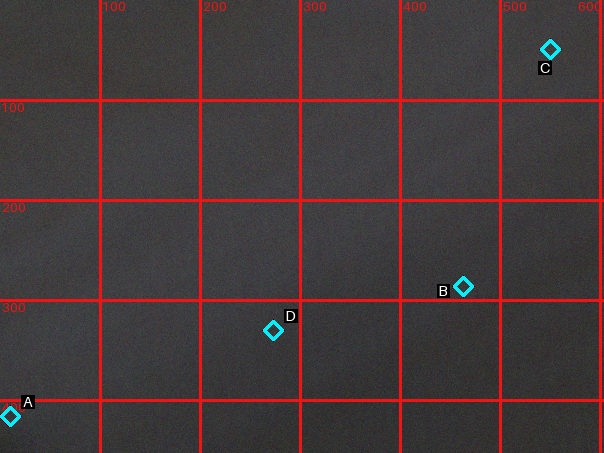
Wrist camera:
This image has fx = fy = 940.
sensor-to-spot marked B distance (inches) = 4
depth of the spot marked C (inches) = 5
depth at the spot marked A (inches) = 4
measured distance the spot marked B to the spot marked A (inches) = 2
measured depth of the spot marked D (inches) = 4
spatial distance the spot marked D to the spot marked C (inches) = 2
